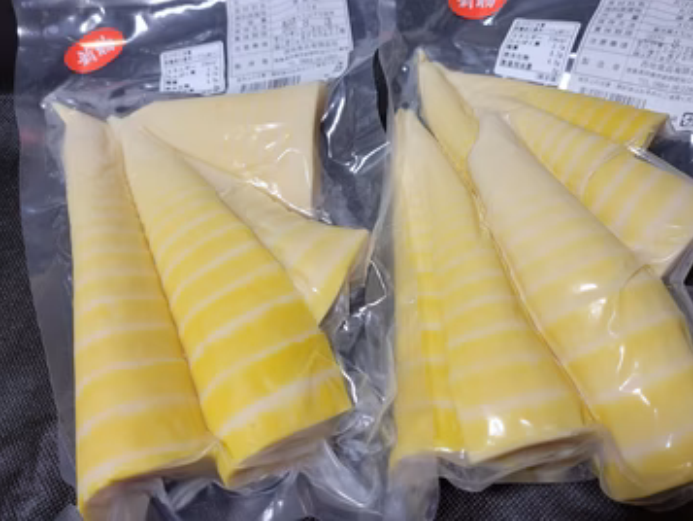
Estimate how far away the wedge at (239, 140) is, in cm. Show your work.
Edge pixels: (129, 116), (320, 116)
Physical span: about 9.3 cm
Span in the image = 320 - 129 = 191 px
Focal length: about 580 px
Distance from the camera = focal length * physical span / span in the image = 580 * 9.3 / 191 = 28.2 cm
